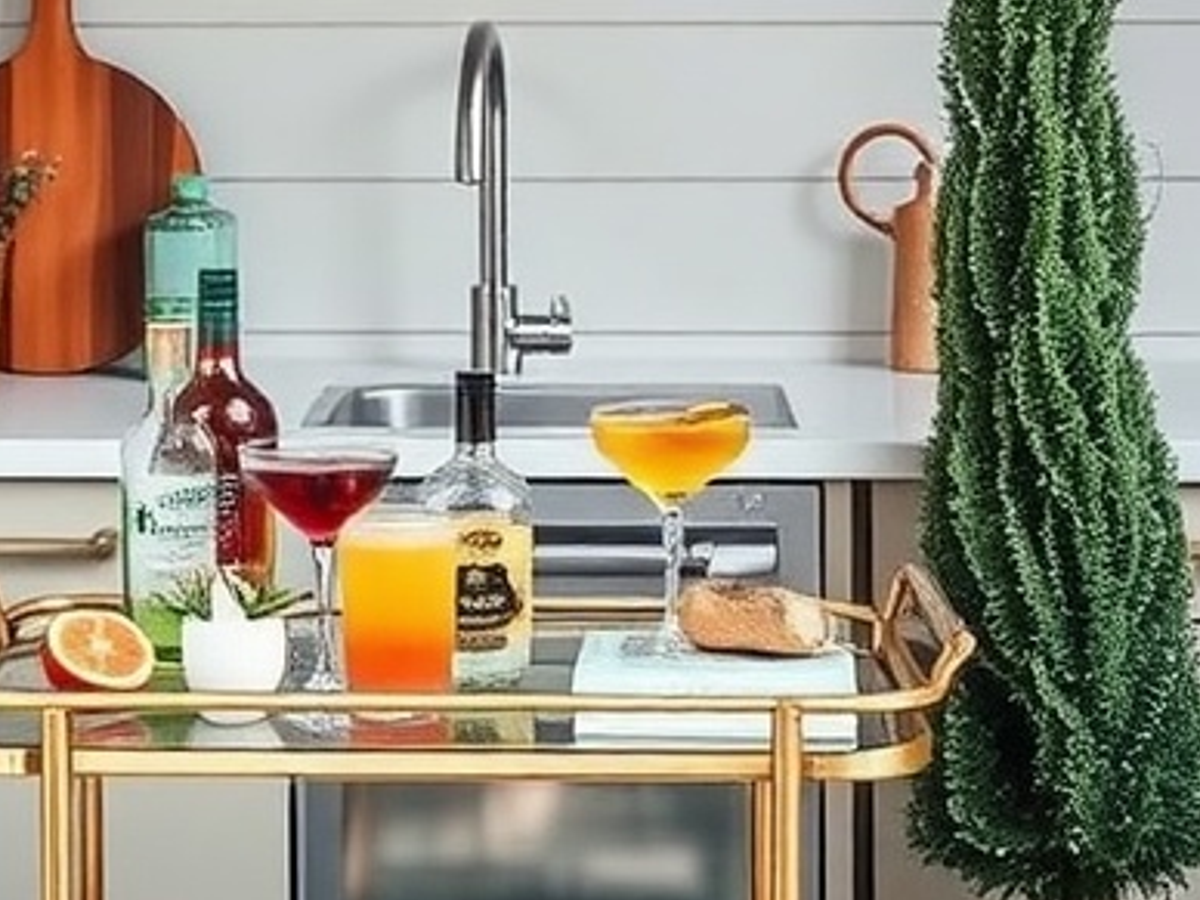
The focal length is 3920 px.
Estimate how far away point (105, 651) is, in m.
2.88
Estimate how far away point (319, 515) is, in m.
2.85
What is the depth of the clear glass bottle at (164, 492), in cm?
298.0
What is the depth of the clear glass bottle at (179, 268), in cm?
445.3
